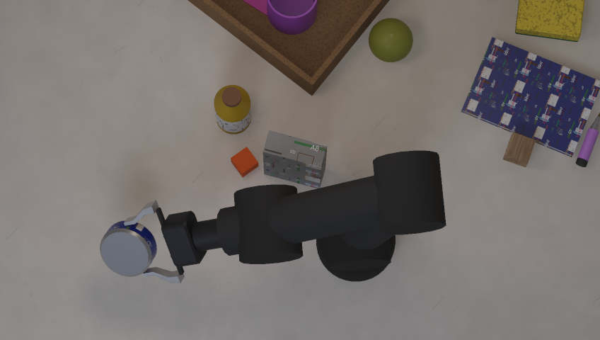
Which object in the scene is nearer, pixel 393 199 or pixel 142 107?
pixel 393 199

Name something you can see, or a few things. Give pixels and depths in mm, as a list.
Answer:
- box [294,159]: 3676 mm
- can [128,248]: 3668 mm

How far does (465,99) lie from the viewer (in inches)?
152.64

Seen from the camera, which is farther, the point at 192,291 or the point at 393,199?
the point at 192,291

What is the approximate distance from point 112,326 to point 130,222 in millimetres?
227

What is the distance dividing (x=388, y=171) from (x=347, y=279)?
43.5 centimetres

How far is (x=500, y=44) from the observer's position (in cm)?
388.0

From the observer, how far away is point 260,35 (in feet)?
12.77

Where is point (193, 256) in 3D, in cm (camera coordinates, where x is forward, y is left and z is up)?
(363.5, 16.4, -13.2)

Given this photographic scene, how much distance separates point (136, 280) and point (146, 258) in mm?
155

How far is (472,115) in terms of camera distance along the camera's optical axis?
3871 mm

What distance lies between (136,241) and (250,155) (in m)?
0.27

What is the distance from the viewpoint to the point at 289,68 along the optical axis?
12.518ft

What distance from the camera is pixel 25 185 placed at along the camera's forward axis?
3.85 meters

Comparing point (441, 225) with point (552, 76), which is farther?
point (552, 76)

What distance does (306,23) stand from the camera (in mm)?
3850

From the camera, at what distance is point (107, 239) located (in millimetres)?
3670

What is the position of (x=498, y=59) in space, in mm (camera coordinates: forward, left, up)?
(3875, -325, 182)
